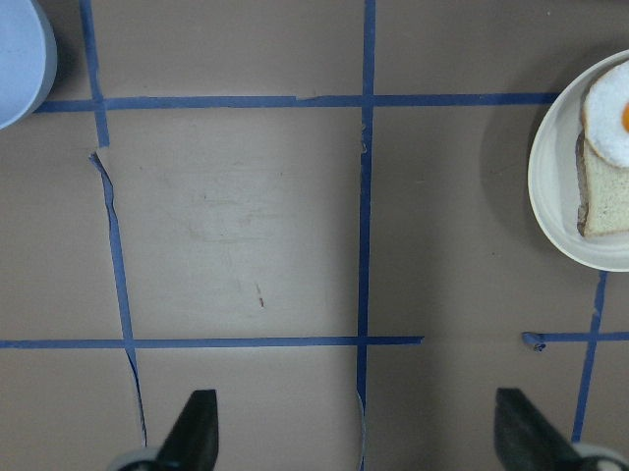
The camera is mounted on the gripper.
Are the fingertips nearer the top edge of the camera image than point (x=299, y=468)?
Yes.

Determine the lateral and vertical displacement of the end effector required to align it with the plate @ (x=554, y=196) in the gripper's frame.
Right by 20 cm and up by 7 cm.

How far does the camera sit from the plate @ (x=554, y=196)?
42 cm.

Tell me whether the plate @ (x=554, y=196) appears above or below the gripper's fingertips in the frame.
Above.

